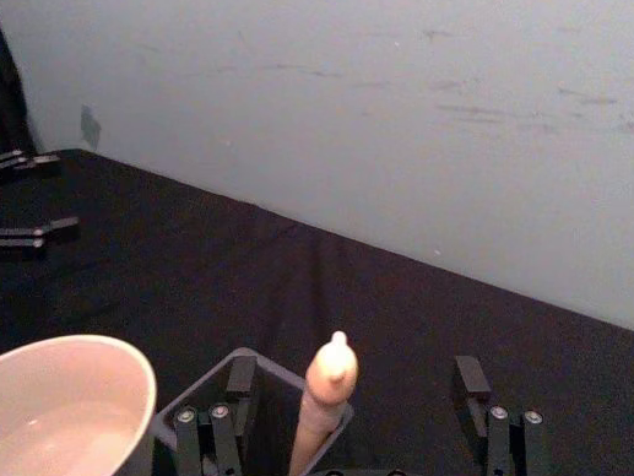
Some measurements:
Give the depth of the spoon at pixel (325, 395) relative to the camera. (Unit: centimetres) 16.4
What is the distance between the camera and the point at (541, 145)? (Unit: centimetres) 37.1
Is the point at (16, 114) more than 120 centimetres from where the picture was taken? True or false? False
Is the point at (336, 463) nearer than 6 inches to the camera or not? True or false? False
